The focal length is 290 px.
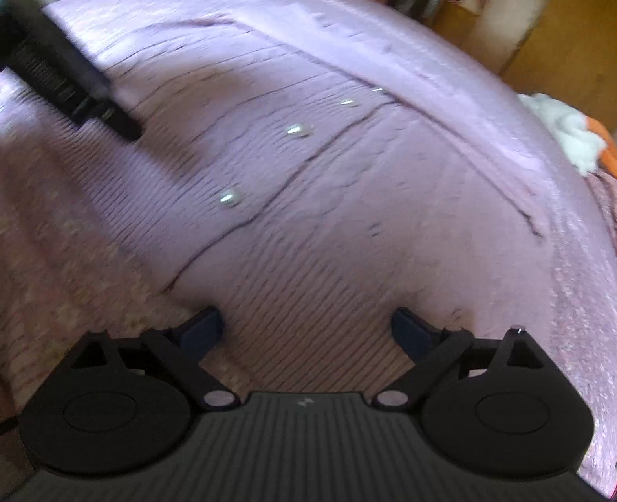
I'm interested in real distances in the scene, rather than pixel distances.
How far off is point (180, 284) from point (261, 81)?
0.572 feet

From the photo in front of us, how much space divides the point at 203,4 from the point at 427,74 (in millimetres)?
390

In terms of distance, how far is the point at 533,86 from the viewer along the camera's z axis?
66.98 inches

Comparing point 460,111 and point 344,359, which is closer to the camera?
point 344,359

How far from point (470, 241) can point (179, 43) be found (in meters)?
0.316

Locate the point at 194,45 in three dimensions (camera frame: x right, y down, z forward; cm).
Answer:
(-11.2, -20.3, 22.0)

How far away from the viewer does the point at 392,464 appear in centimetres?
3.9

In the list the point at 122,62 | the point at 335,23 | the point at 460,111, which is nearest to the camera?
the point at 122,62

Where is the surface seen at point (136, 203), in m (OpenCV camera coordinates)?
(-0.088, -0.024, 0.131)

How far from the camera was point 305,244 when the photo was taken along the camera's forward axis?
0.476ft

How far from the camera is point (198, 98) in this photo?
0.574 feet

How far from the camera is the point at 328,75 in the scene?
0.809 feet

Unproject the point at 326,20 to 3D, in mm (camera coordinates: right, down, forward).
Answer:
(32, -386, 378)

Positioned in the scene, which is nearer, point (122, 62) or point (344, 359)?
point (344, 359)

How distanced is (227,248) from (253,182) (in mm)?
41

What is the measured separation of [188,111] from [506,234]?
262 mm

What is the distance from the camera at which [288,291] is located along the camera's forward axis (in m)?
0.133

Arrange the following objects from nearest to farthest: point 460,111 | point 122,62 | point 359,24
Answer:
1. point 122,62
2. point 460,111
3. point 359,24

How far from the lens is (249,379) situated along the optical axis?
117mm

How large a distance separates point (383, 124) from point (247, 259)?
6.70 inches

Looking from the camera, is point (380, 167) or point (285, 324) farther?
point (380, 167)

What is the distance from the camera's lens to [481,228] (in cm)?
19.5

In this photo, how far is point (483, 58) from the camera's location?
6.141 ft
